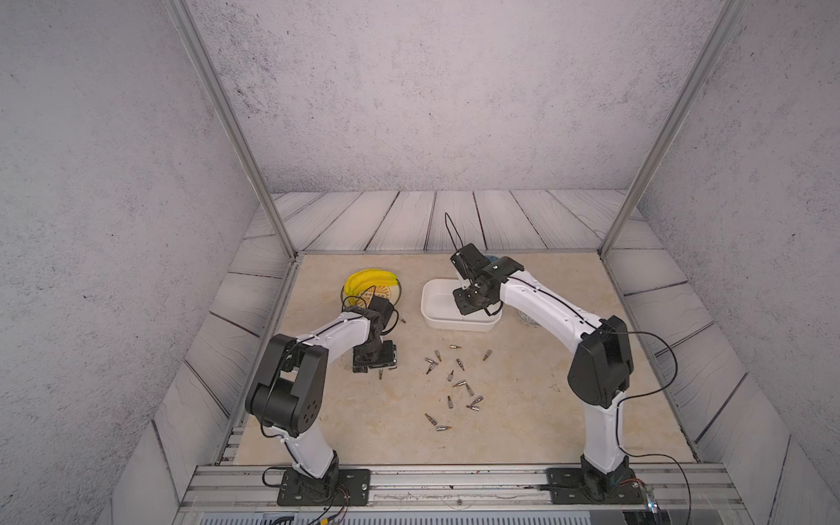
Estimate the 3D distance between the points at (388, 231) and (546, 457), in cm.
84.1
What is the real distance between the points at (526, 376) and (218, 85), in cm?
110.4
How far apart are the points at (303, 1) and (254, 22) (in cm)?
12.4
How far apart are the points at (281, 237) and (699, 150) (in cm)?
127.2
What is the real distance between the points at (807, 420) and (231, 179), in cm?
138.1
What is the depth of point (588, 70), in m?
0.817
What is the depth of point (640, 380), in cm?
90.8
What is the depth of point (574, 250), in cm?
126.4
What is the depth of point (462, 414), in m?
0.855
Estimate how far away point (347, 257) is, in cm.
123.0
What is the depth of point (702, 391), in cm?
83.5
